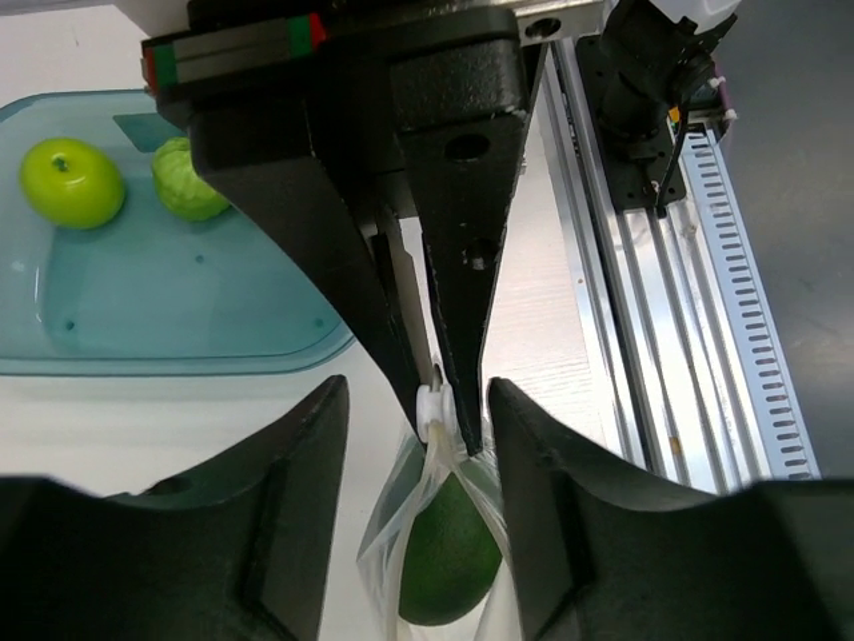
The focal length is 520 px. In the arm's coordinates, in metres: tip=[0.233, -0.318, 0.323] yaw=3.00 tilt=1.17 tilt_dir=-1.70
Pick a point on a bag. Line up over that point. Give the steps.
Bag: pixel (446, 454)
Spot straight below the gripper: (422, 392)
Gap right in the image ~ 0.007 m
Gap up in the image ~ -0.017 m
Image right, in the arm's axes = (cos(yaw), sin(yaw)) = (cos(3.00), sin(3.00)) = (-0.990, 0.141)
Image up, in the arm's axes = (-sin(yaw), cos(yaw)) = (-0.141, -0.990)
Move = gap right * image right + gap up * image up = 0.007 * (-0.990, 0.141) + (-0.017) * (-0.141, -0.990) = (-0.005, 0.018) m
Target = tip + move = (0.233, -0.318) + (-0.005, 0.018) = (0.228, -0.300) m
Distance to move = sqrt((-0.005)**2 + 0.018**2) = 0.019 m
Lined up already (within 0.02 m)? 0.019 < 0.02, so yes
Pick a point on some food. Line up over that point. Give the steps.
Food: pixel (188, 196)
Spot straight below the gripper: (422, 392)
Gap right in the image ~ -0.212 m
Gap up in the image ~ 0.211 m
Image right, in the arm's axes = (cos(yaw), sin(yaw)) = (cos(3.00), sin(3.00)) = (-0.990, 0.141)
Image up, in the arm's axes = (-sin(yaw), cos(yaw)) = (-0.141, -0.990)
Move = gap right * image right + gap up * image up = -0.212 * (-0.990, 0.141) + 0.211 * (-0.141, -0.990) = (0.180, -0.239) m
Target = tip + move = (0.233, -0.318) + (0.180, -0.239) = (0.413, -0.557) m
Distance to move = sqrt(0.180**2 + (-0.239)**2) = 0.299 m
Lined up already (within 0.02 m)? 0.299 >= 0.02, so no
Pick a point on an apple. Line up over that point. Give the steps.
Apple: pixel (72, 183)
Spot straight below the gripper: (422, 392)
Gap right in the image ~ -0.314 m
Gap up in the image ~ 0.222 m
Image right, in the arm's axes = (cos(yaw), sin(yaw)) = (cos(3.00), sin(3.00)) = (-0.990, 0.141)
Image up, in the arm's axes = (-sin(yaw), cos(yaw)) = (-0.141, -0.990)
Move = gap right * image right + gap up * image up = -0.314 * (-0.990, 0.141) + 0.222 * (-0.141, -0.990) = (0.280, -0.264) m
Target = tip + move = (0.233, -0.318) + (0.280, -0.264) = (0.513, -0.582) m
Distance to move = sqrt(0.280**2 + (-0.264)**2) = 0.385 m
Lined up already (within 0.02 m)? 0.385 >= 0.02, so no
